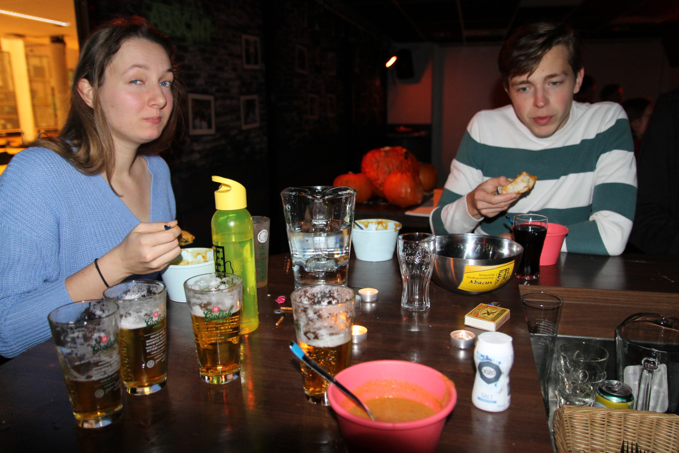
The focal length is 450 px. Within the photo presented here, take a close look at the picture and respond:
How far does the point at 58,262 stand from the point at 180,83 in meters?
0.91

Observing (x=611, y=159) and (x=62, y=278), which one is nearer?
(x=62, y=278)

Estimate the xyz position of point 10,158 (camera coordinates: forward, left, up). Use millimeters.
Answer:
(1969, 1446, 298)

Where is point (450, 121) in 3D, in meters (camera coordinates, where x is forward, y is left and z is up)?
(10.40, -2.58, 2.43)

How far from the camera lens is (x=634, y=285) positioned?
1.40 metres

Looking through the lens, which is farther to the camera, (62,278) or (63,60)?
(63,60)

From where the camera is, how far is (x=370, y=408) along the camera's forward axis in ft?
2.29

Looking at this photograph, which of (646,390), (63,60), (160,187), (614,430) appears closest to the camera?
(614,430)

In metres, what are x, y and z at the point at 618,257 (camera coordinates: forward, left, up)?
(1.73, -1.08, -0.12)

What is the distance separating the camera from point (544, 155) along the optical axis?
6.81ft

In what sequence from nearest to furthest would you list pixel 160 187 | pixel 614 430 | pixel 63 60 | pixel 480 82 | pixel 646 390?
1. pixel 614 430
2. pixel 646 390
3. pixel 160 187
4. pixel 63 60
5. pixel 480 82

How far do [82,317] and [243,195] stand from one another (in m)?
0.42

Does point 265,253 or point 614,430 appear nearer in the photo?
point 614,430

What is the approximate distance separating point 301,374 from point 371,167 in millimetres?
2631

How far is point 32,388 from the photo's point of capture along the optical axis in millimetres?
841

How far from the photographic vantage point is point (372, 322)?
43.6 inches

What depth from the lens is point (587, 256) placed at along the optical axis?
1.74 m

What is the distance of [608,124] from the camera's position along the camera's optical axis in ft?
6.48

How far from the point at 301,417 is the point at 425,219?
2.32 meters

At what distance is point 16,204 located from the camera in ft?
4.12

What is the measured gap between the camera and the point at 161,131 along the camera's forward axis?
1610 millimetres

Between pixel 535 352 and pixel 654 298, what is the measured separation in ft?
1.34

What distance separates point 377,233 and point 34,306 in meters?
1.02
